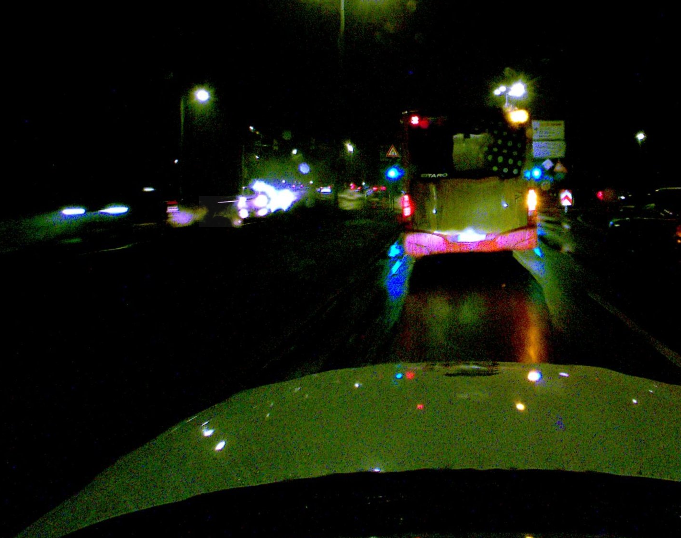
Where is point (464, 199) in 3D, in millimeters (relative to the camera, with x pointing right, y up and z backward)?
(2117, 1152, -7859)

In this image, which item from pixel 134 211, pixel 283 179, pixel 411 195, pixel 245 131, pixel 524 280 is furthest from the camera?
pixel 245 131

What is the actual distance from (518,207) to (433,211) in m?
1.53

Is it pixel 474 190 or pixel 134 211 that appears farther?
pixel 134 211

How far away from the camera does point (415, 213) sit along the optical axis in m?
8.11

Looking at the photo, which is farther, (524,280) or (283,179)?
(283,179)

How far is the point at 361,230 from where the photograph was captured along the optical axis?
49.3 feet

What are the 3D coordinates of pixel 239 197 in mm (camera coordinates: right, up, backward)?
(-7870, 5709, -39399)

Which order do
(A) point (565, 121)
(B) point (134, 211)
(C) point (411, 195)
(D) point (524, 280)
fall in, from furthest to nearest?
(A) point (565, 121) > (B) point (134, 211) > (C) point (411, 195) > (D) point (524, 280)

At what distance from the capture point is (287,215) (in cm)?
1200

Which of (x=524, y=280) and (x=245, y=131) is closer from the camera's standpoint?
(x=524, y=280)

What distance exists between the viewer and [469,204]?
787 cm

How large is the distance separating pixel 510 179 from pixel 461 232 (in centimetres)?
125

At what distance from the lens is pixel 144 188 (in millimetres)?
37646

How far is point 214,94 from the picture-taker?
171ft

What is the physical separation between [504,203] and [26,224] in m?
20.2

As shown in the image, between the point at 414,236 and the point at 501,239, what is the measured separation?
5.11 ft

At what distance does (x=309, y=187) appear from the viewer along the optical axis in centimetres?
846

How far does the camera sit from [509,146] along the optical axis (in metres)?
7.59

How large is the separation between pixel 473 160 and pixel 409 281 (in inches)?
92.5

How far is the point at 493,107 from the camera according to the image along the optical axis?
7.55 meters

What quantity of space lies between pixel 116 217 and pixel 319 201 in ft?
29.8

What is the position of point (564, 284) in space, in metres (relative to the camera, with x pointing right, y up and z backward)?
(3.43, -0.31, -6.84)
